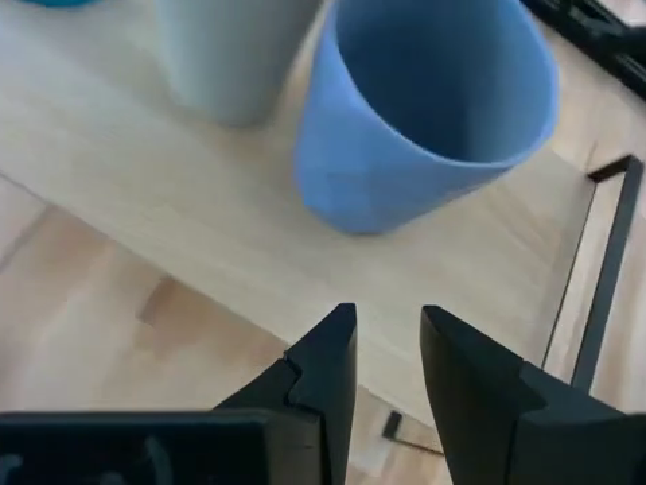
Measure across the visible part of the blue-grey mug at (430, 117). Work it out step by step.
Actual size ≈ 9.1 cm
Edges: (303, 117), (556, 117)
Size in pixels = 556 − 303 = 253 px
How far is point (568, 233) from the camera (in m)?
0.273
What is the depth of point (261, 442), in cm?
3.5
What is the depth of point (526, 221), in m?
0.264
